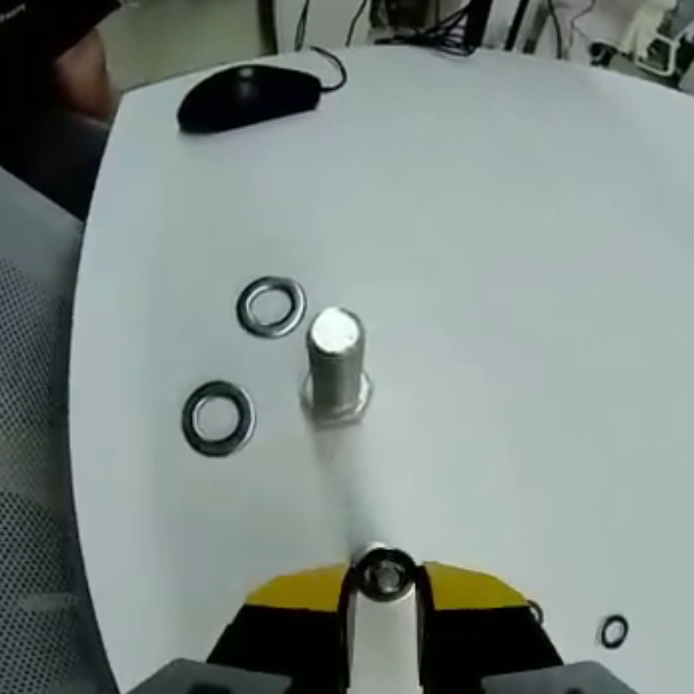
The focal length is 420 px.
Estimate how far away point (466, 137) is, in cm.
27.7
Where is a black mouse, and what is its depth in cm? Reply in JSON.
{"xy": [245, 95], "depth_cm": 25.1}
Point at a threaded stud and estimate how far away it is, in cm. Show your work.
Position in the image: (335, 364)
Edge pixels: (307, 367), (364, 367)
Apparent size = 364 - 307 = 57 px
Real size ≈ 2.0 cm
Depth = focal length * real size / apparent size = 420 * 2.0 / 57 = 14.7 cm
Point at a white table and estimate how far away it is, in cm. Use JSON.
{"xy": [602, 303], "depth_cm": 22.9}
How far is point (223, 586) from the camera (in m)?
0.163
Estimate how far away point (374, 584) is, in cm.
11.9
